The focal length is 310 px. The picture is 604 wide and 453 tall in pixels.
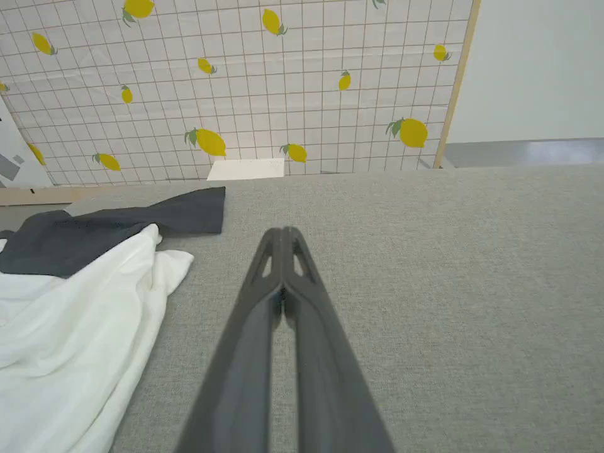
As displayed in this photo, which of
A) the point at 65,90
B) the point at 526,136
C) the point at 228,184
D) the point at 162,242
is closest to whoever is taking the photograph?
the point at 162,242

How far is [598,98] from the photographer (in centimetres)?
105.0

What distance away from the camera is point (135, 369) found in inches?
7.81

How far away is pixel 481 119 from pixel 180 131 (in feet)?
3.240

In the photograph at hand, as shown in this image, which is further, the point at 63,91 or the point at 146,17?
the point at 63,91

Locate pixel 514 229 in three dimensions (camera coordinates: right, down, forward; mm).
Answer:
(208, 2, 320)

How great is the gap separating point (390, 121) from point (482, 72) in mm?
377

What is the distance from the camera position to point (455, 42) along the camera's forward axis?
760 millimetres

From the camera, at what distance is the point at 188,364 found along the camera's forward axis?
21.4cm

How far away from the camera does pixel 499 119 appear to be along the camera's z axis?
3.553 feet

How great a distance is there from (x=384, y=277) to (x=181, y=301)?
0.174 metres

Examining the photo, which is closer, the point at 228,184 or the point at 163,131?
the point at 228,184

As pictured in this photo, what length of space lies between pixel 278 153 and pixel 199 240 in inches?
25.72

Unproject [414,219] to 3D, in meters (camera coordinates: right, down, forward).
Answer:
(0.117, -0.008, 0.334)

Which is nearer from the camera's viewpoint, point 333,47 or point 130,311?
point 130,311

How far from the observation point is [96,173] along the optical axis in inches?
36.77

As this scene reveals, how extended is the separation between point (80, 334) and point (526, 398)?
0.291 m

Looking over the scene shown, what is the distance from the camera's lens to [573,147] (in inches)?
46.05

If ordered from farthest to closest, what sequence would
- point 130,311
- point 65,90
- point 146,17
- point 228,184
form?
point 65,90 > point 146,17 > point 228,184 > point 130,311

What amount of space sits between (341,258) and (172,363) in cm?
16.5

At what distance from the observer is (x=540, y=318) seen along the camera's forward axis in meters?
0.239

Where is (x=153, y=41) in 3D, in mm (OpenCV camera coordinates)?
(-365, -460, 705)

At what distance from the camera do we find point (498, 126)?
1.098m
